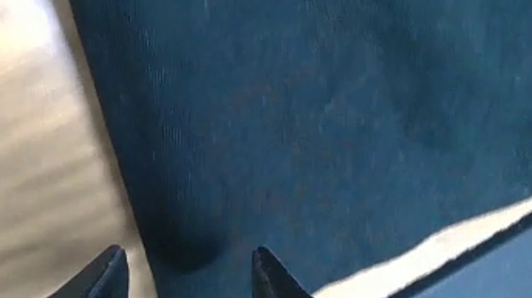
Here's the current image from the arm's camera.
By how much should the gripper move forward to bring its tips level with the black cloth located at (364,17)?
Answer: Roughly 0.052 m
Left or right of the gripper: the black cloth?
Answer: Right
